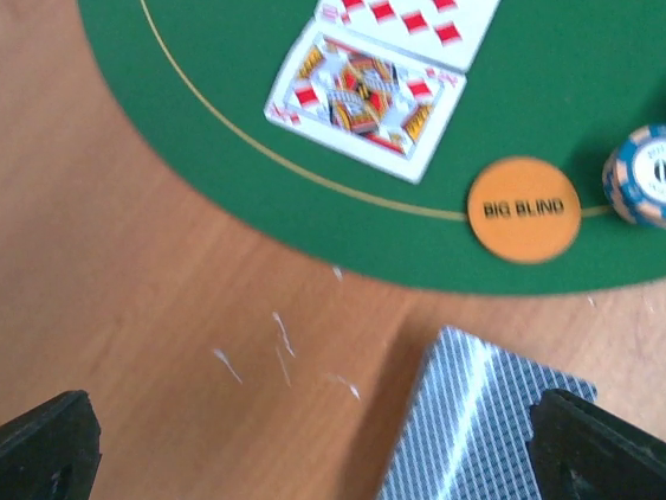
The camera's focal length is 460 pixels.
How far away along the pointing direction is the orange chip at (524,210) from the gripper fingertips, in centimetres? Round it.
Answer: 13 cm
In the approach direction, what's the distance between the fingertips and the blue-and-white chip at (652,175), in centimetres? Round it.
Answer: 11 cm
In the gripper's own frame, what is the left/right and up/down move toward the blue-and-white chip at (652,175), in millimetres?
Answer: right 138 mm, up 21 mm
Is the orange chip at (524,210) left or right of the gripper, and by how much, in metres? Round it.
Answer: right 0.10 m
